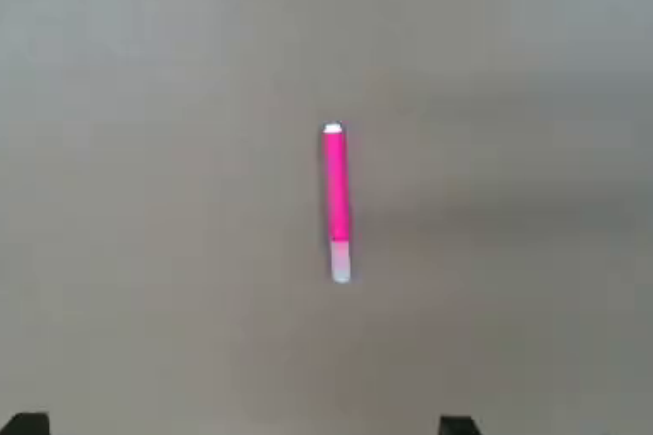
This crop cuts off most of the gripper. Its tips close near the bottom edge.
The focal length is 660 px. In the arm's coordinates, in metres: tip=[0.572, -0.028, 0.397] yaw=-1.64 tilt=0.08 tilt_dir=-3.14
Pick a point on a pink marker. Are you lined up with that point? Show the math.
Pink marker: at (335, 204)
Spot straight below the gripper: (279, 175)
Error right in the picture ~ 0.047 m
Error up in the picture ~ -0.024 m
Picture right, in the arm's axes = (cos(yaw), sin(yaw)) = (cos(-1.64), sin(-1.64)) = (-0.069, -0.998)
Picture up, in the arm's axes = (-sin(yaw), cos(yaw)) = (0.998, -0.069)
Move = error right * picture right + error up * picture up = 0.047 * (-0.069, -0.998) + (-0.024) * (0.998, -0.069) = (-0.027, -0.045) m
Goal = tip + move = (0.572, -0.028) + (-0.027, -0.045) = (0.545, -0.073) m
Distance to move = sqrt((-0.027)**2 + (-0.045)**2) = 0.052 m
Lined up (within 0.02 m)? 0.052 >= 0.02, so no
